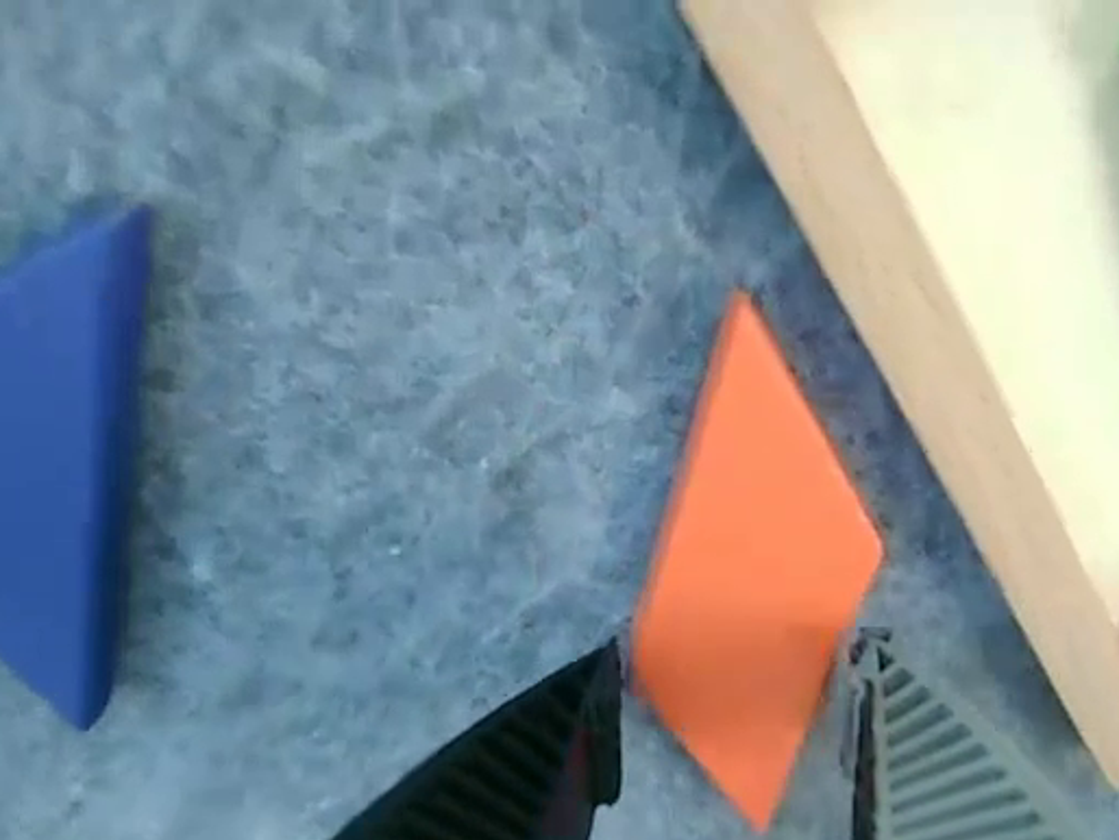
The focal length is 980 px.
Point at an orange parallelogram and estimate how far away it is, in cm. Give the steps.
Location: (758, 545)
Edge pixels: (661, 535), (865, 596)
Size in the image = sqrt((865 - 661)**2 + (596 - 535)**2) = 213 px
True size ~ 2.7 cm
Depth = focal length * true size / size in the image = 980 * 2.7 / 213 = 12.4 cm
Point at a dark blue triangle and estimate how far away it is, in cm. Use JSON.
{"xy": [72, 458], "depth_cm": 10.3}
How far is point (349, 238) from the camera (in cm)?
10.2
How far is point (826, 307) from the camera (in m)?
0.108
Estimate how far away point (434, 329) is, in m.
0.107
